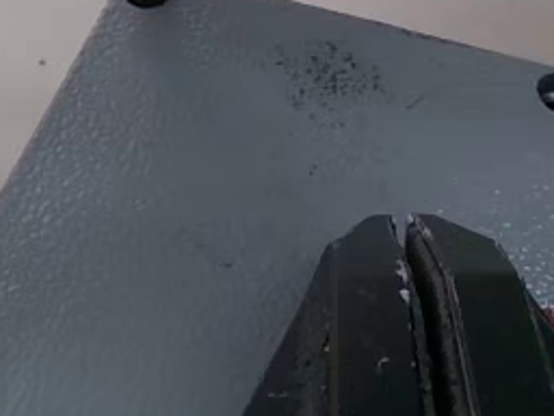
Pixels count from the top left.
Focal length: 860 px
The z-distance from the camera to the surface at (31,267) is 10 cm.
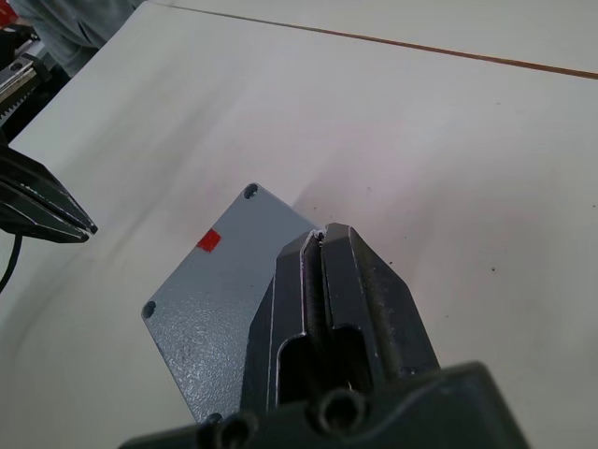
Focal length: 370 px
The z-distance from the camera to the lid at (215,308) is 12 cm.
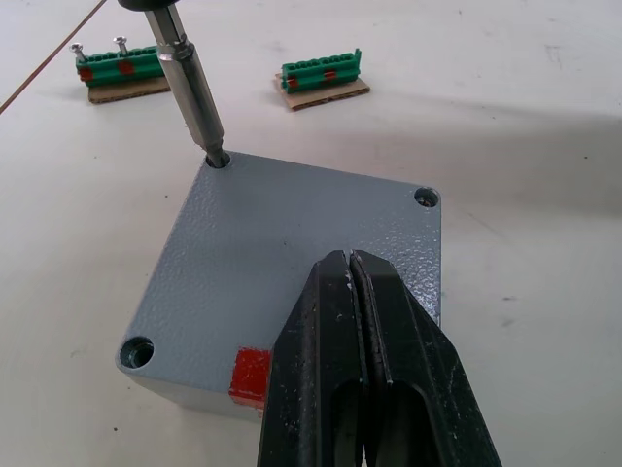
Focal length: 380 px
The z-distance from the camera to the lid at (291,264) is 11 cm.
